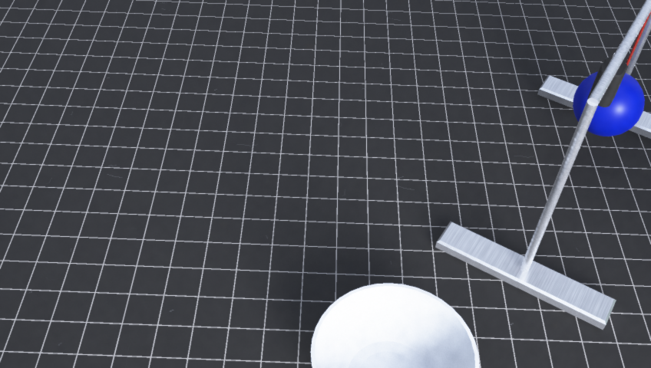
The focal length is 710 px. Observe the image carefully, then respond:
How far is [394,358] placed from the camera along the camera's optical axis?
1.911ft

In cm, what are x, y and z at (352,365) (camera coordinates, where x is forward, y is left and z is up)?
(57.6, -2.2, -14.7)

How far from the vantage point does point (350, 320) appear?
582 mm

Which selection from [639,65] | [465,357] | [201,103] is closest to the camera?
[465,357]

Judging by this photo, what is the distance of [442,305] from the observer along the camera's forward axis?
22.44 inches

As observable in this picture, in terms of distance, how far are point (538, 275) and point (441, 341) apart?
121 millimetres

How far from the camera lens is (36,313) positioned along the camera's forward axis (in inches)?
23.77

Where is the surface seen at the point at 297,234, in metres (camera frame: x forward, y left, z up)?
(0.671, 0.026, -0.048)

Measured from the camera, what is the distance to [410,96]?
0.811m

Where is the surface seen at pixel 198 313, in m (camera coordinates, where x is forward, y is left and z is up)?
(0.610, 0.109, -0.111)

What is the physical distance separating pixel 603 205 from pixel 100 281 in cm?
48.6

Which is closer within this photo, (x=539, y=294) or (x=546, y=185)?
(x=539, y=294)

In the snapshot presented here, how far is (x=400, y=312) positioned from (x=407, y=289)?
0.024 m

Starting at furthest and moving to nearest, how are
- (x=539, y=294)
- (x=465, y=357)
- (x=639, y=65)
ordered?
1. (x=639, y=65)
2. (x=539, y=294)
3. (x=465, y=357)

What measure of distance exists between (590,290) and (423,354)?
16.5 cm

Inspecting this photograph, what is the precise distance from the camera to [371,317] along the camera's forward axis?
59.0 centimetres

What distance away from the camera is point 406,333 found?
59.1 centimetres

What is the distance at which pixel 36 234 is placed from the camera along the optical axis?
2.168ft

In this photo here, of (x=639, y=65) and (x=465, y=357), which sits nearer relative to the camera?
(x=465, y=357)

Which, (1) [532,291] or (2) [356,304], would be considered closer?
(2) [356,304]

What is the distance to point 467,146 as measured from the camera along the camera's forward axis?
2.490ft

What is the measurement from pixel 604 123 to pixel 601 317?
0.640ft

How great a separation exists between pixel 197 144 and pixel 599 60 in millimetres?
497
